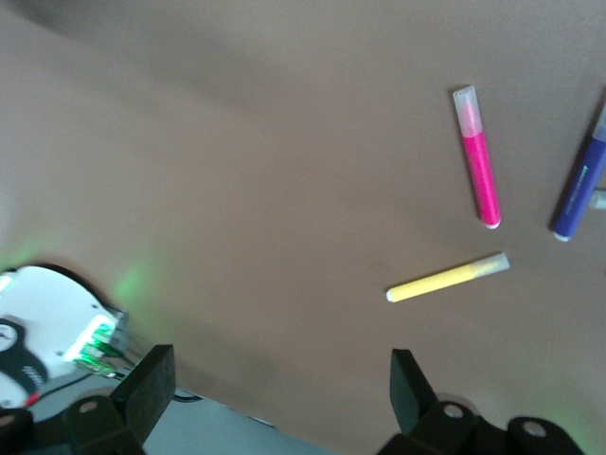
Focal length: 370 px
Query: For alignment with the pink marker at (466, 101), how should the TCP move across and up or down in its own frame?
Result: Right by 130 mm and up by 149 mm.
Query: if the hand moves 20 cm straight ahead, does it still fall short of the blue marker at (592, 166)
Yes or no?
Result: No.
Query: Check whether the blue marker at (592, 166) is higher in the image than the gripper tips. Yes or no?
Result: Yes.
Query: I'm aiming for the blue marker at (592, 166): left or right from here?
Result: Right.
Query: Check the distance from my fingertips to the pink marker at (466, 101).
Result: About 232 mm.
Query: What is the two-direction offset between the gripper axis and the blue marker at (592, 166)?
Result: Right by 230 mm and up by 102 mm.
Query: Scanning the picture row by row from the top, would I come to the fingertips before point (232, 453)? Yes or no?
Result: Yes.
